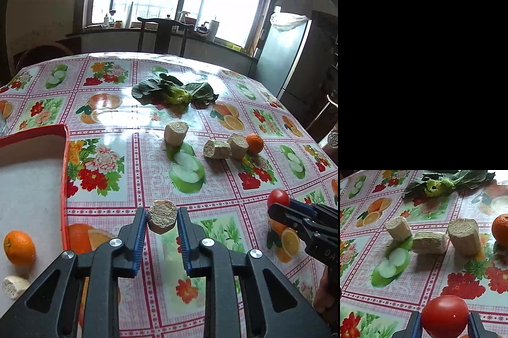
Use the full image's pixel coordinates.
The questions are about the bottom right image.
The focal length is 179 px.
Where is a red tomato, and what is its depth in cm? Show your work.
Pixel: (445, 317)
Endpoints: (426, 332), (465, 302)
Size in pixels = sqrt((465 - 426)^2 + (332 - 302)^2) = 49 px
Real size ≈ 3.2 cm
Depth = focal length * real size / size in pixels = 179 * 3.2 / 49 = 11.7 cm
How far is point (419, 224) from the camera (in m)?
0.255
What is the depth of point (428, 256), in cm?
20.7
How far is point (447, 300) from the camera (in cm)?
11.4
